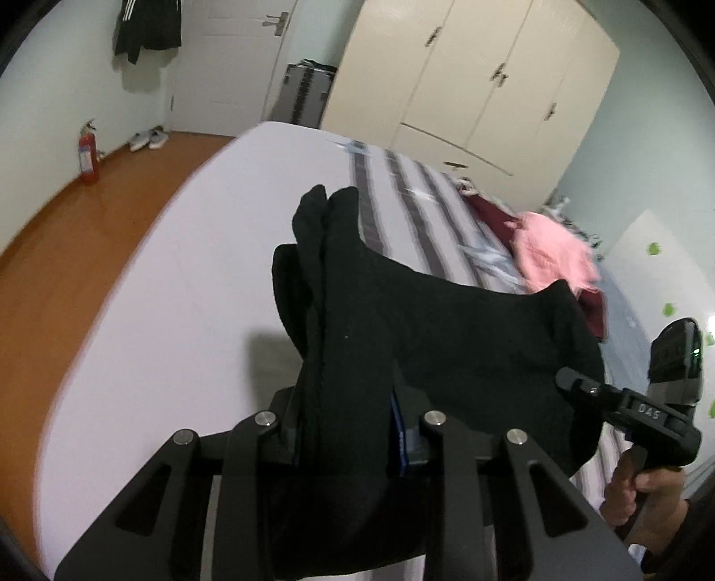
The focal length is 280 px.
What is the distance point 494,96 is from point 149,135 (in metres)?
2.218

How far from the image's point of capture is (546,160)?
4.170 feet

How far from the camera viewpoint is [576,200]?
57.72 inches

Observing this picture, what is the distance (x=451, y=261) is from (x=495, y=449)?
43.4cm

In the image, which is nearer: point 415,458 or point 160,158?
point 415,458

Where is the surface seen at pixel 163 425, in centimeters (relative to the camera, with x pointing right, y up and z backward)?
(-15.5, -11.1, -16.9)

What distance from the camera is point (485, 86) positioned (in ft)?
3.320

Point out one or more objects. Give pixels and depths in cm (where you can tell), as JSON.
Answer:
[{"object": "door", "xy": [233, 58]}, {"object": "striped bed", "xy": [215, 277], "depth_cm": 28.8}, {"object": "cream wardrobe", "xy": [483, 76], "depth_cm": 96.9}]

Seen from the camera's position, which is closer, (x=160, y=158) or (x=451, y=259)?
(x=451, y=259)

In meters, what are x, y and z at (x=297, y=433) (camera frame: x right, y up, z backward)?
(-0.016, -0.044, -0.075)

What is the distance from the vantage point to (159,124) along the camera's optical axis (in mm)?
1435

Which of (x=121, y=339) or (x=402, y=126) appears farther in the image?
(x=402, y=126)

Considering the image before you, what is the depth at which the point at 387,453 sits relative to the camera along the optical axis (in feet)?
0.248

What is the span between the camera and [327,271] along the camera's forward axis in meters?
0.114

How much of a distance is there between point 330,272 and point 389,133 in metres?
1.429

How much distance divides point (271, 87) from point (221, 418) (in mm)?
1975

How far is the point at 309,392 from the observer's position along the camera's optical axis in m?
0.088

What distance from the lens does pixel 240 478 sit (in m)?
0.050
